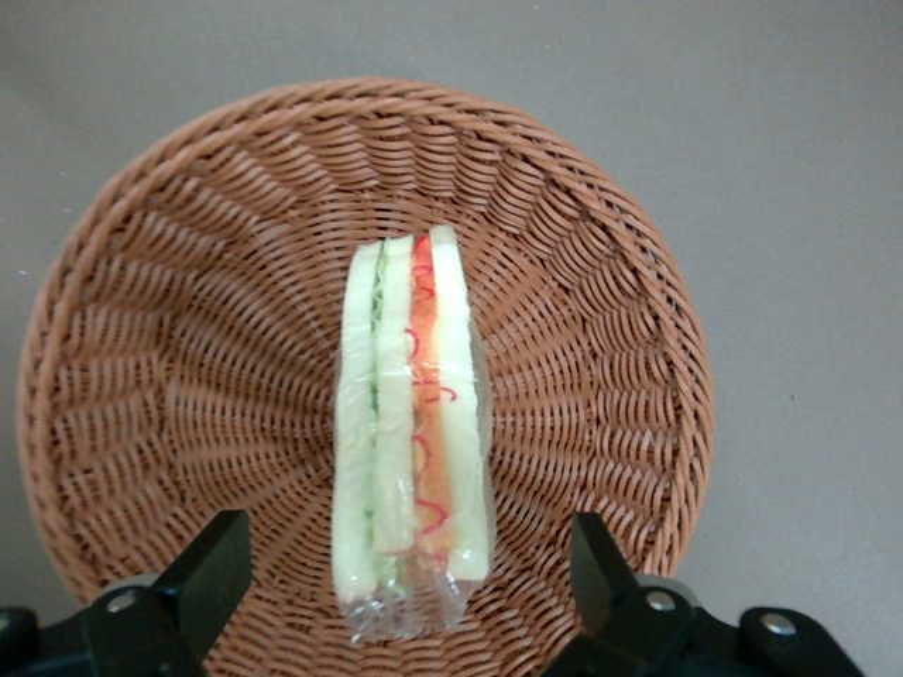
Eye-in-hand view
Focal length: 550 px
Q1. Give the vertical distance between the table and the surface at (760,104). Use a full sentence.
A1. Relative to the table, the height of the surface at (760,104) is 0.0cm.

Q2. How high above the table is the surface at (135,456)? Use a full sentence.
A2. The surface at (135,456) is 2.2cm above the table.

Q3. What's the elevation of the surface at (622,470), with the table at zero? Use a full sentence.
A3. Relative to the table, the height of the surface at (622,470) is 3.0cm.

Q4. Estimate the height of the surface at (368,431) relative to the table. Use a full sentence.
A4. The surface at (368,431) is 10.4cm above the table.

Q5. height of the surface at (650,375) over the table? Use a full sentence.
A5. Relative to the table, the height of the surface at (650,375) is 4.3cm.

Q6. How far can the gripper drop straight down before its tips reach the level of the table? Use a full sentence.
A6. The fingertips are 12.6cm off the table.

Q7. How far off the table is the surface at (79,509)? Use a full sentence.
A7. Measured up from the table, the surface at (79,509) is at 4.6cm.

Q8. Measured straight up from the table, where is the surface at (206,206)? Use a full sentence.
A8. Measured up from the table, the surface at (206,206) is at 3.5cm.

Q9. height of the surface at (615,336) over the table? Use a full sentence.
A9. Measured up from the table, the surface at (615,336) is at 2.9cm.

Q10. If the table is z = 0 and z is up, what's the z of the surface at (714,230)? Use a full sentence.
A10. Measured up from the table, the surface at (714,230) is at 0.0cm.

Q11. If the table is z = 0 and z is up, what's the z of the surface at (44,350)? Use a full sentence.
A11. The surface at (44,350) is 5.2cm above the table.

